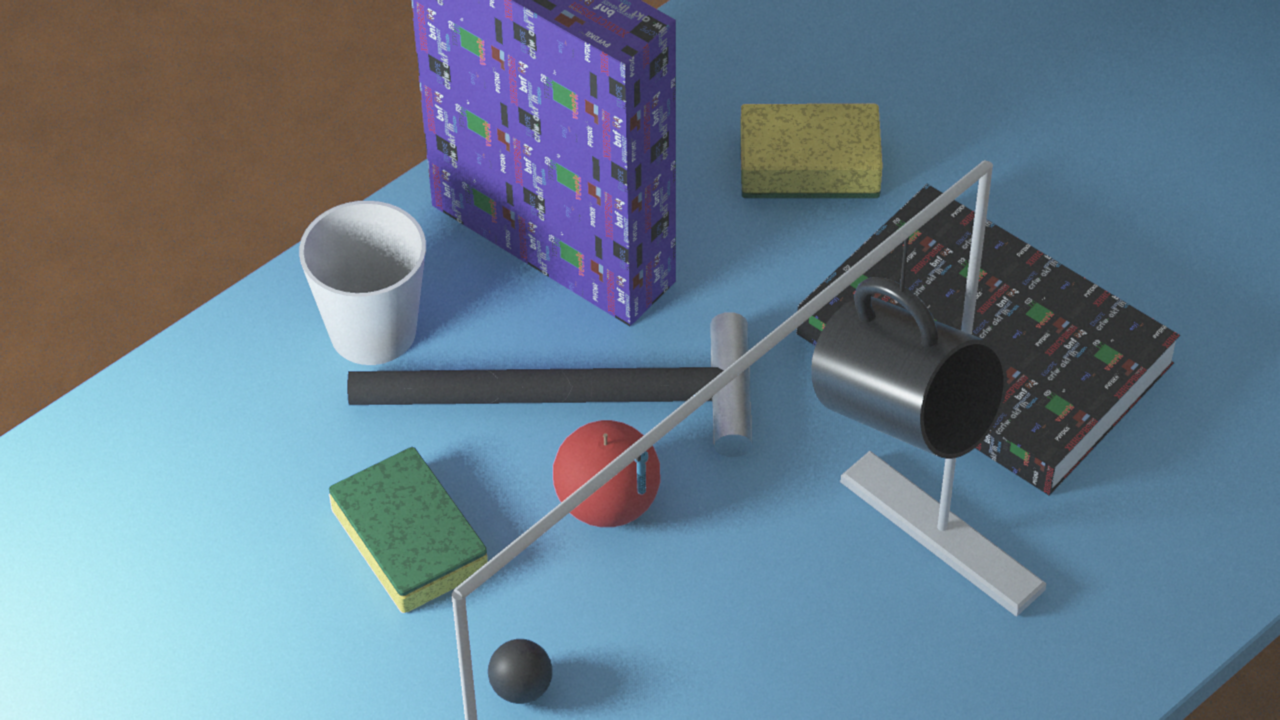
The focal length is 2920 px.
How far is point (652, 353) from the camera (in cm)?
211.4
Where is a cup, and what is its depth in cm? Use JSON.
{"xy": [366, 264], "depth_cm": 212.1}
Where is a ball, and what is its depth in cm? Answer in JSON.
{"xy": [520, 671], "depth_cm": 190.0}
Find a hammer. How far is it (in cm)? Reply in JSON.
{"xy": [583, 386], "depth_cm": 206.7}
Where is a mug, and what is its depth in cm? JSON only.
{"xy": [898, 368], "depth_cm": 173.8}
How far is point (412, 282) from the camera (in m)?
2.049
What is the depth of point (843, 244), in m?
2.177
